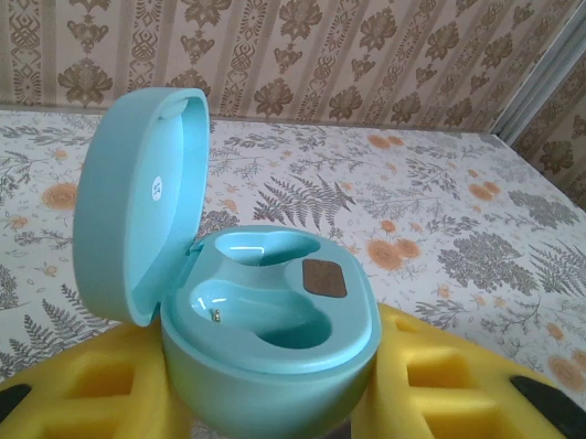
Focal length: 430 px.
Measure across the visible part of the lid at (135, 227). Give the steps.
True size ≈ 3.8 cm
Endpoints: (121, 320), (157, 88)
Size in pixels = √((157 − 121)² + (320 − 88)²) = 235 px
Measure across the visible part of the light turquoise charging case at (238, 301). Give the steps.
True size ≈ 5.7 cm
Endpoints: (91, 142), (345, 417)
Size in pixels = √((345 − 91)² + (417 − 142)²) = 374 px
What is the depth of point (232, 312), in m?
0.08
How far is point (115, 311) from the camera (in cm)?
6.5
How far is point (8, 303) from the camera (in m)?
0.34
